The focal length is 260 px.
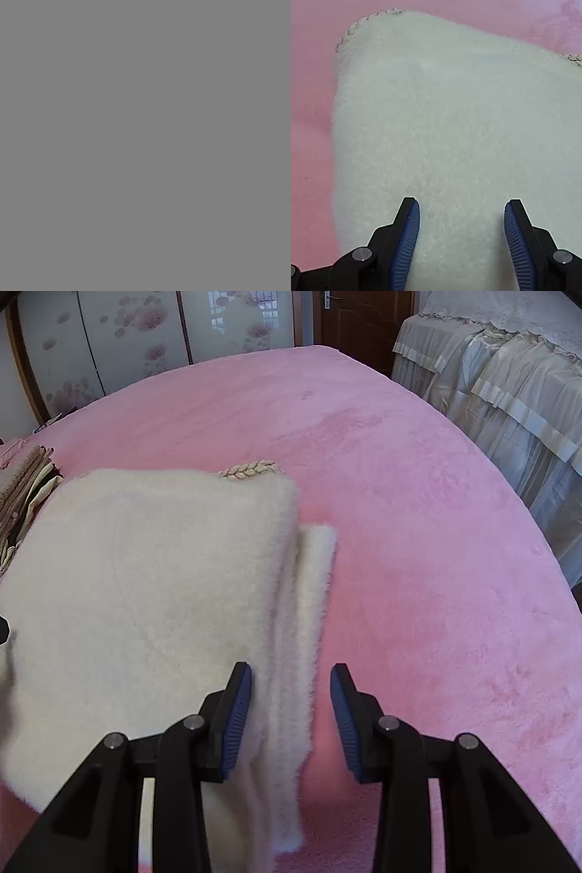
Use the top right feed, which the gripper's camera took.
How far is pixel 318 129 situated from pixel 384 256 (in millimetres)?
159

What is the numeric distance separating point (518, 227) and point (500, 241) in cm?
3.1

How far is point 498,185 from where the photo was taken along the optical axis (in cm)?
13.9

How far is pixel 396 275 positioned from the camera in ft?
0.242

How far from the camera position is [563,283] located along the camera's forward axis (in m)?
0.062

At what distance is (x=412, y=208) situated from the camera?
0.107 m

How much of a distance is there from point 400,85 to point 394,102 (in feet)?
0.048

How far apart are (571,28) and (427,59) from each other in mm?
294

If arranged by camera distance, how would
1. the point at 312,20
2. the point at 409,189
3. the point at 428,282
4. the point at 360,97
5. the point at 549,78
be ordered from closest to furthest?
the point at 428,282
the point at 409,189
the point at 360,97
the point at 549,78
the point at 312,20

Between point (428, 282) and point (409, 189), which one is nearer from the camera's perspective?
point (428, 282)

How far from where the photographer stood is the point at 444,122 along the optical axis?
0.155 meters

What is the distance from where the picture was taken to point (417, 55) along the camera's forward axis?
0.605ft

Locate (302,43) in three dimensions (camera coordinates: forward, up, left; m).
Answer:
(0.266, 0.120, 0.163)

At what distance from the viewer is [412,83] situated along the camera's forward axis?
6.61 inches

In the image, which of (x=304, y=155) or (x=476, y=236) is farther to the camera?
(x=304, y=155)

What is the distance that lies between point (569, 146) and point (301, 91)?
0.236 meters

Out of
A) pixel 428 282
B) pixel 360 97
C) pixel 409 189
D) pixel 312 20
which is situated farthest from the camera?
pixel 312 20

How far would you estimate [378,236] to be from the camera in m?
0.088

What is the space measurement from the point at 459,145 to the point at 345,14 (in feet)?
0.882

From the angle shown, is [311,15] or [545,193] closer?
[545,193]

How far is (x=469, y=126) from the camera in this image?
0.513 feet

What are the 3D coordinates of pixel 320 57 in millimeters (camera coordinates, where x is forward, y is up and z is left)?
(252, 94, 126)

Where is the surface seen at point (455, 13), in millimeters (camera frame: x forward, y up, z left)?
(317, 177, -24)
